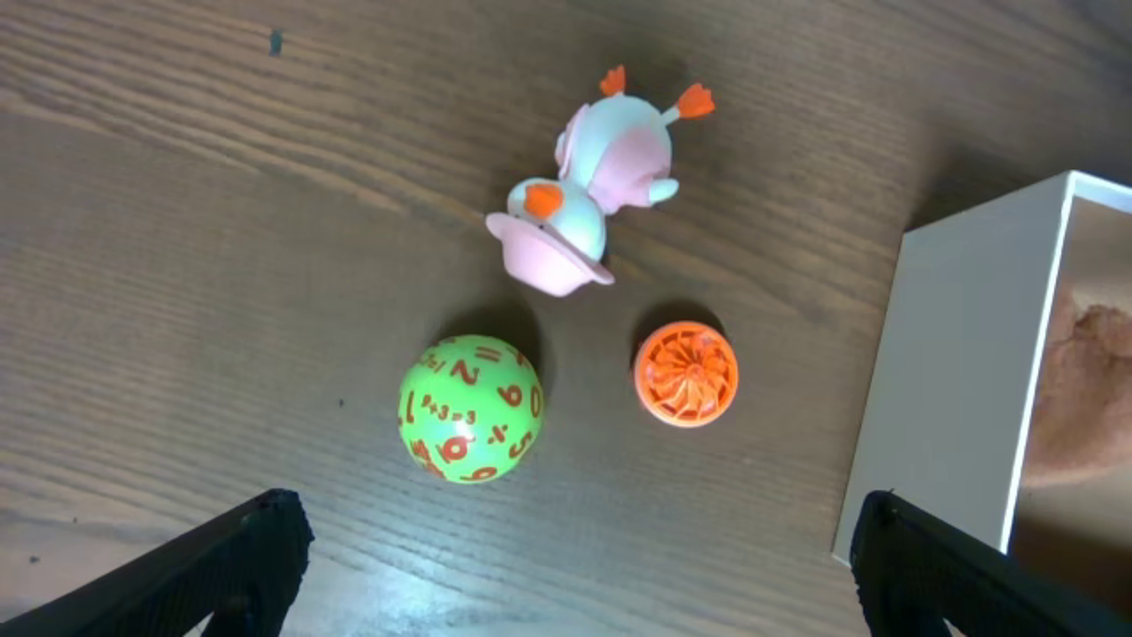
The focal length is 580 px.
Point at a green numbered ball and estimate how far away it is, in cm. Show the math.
Position in the image: (469, 406)
Opposite edges: (428, 470), (510, 346)
Size in pixels = √((510 - 428)² + (470 - 346)²) = 149 px
Actual size ≈ 6.2 cm
Distance from the camera = focal length × actual size / size in pixels = 580 × 6.2 / 149 = 24.1 cm
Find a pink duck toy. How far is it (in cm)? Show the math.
Position in the image: (614, 142)
Opposite edges: (523, 280), (667, 110)
Size in pixels = √((667 - 523)² + (280 - 110)²) = 223 px
Actual size ≈ 10.7 cm
Distance from the camera = focal length × actual size / size in pixels = 580 × 10.7 / 223 = 27.8 cm
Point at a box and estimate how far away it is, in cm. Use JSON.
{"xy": [980, 264], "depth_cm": 25.9}
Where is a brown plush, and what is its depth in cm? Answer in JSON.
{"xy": [1079, 445], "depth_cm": 26.0}
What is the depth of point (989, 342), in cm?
23.9
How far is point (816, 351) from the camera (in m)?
0.315
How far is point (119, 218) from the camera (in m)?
0.290
